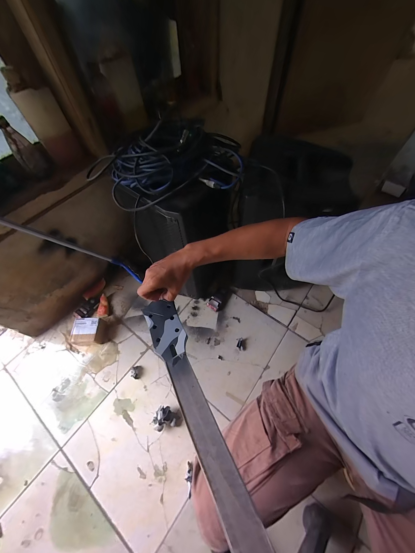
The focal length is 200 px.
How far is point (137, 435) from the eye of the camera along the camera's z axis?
2.216 ft

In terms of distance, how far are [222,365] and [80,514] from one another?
0.57m

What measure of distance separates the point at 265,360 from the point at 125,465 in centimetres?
56.8

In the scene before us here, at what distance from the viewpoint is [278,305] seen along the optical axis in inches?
34.96

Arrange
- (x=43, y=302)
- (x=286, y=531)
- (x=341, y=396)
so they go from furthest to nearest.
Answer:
(x=43, y=302), (x=286, y=531), (x=341, y=396)

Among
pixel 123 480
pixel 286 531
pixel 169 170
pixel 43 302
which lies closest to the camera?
pixel 169 170

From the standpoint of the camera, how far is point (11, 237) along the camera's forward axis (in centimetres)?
62.2

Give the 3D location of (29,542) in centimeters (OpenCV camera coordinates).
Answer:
(-49.1, 73.3, 56.5)

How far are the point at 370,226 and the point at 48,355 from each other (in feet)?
3.49

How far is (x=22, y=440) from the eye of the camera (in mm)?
675

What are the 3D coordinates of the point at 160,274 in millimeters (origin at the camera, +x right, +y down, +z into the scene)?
(-96, -4, 423)

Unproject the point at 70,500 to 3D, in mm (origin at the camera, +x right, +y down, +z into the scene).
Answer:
(-402, 658, 600)

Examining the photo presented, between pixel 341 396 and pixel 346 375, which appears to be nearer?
pixel 346 375

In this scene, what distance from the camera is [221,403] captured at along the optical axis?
71.3cm

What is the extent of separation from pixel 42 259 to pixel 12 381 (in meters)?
0.48

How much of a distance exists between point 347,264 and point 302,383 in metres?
0.33

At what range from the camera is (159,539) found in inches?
21.99

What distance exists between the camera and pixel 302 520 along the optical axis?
1.835 feet

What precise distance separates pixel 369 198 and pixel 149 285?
133.3 centimetres

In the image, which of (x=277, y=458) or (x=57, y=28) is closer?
(x=277, y=458)

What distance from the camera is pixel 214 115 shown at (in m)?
1.07

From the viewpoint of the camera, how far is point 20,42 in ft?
1.59
